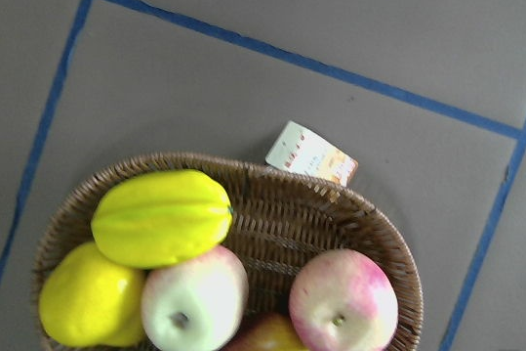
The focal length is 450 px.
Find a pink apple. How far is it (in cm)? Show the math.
Pixel: (343, 296)
Edges: (289, 300), (396, 300)
Size in pixels = 396 - 289 = 107 px
Real size ~ 8.0 cm
Depth = focal length * real size / size in pixels = 450 * 8.0 / 107 = 33.6 cm
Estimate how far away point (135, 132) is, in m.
0.39
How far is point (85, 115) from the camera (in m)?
0.39
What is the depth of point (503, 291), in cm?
41.0
